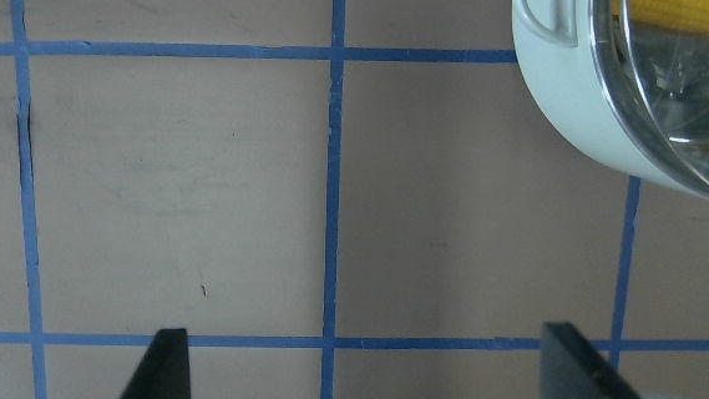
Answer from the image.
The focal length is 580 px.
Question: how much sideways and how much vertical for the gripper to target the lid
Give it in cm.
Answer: 19.4 right / 11.4 up

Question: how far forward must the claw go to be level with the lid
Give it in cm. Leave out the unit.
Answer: 20.4

